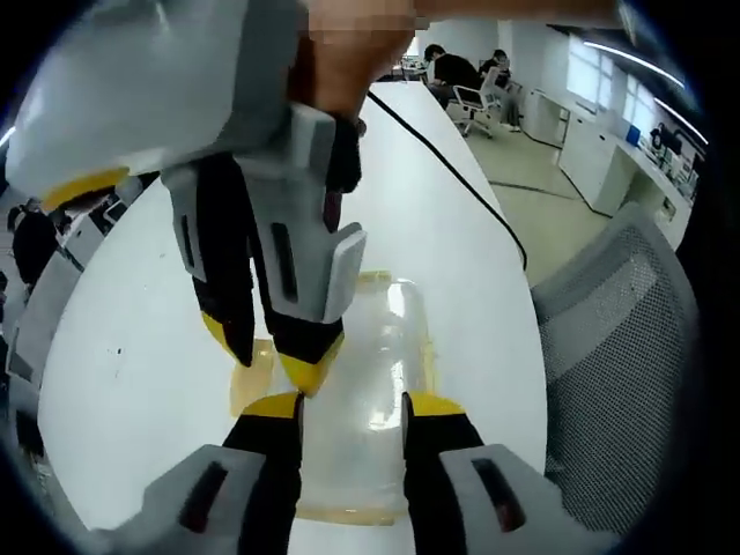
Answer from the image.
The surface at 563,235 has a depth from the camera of 1.42 m.
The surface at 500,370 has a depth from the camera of 0.20 m.
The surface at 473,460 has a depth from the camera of 0.05 m.
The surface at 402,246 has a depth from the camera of 0.31 m.
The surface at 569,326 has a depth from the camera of 0.20 m.
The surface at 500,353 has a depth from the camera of 0.21 m.
